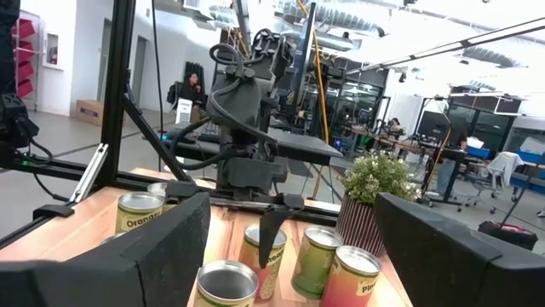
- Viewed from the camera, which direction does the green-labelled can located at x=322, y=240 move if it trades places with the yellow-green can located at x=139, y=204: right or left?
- Left.
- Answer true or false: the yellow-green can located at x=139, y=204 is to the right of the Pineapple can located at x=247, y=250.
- False.
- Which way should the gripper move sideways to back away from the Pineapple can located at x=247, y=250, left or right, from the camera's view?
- Right.
